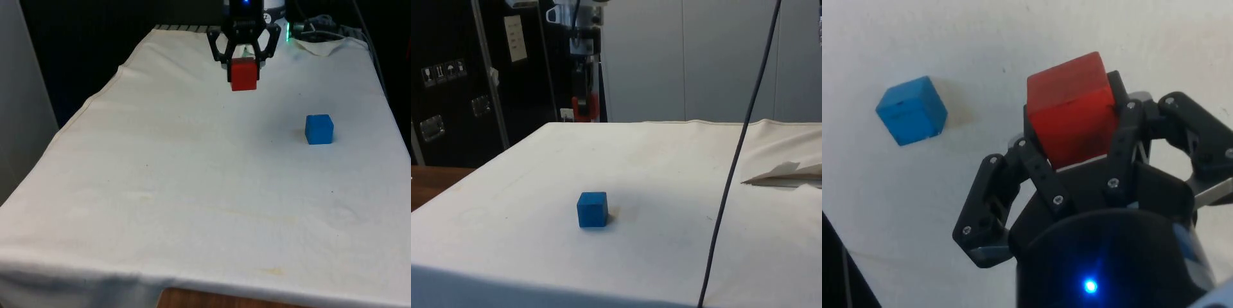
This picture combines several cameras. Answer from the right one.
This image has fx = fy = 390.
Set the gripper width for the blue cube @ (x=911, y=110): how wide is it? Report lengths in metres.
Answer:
About 0.068 m
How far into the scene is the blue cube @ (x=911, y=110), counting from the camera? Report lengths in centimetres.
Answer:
About 40.1 cm
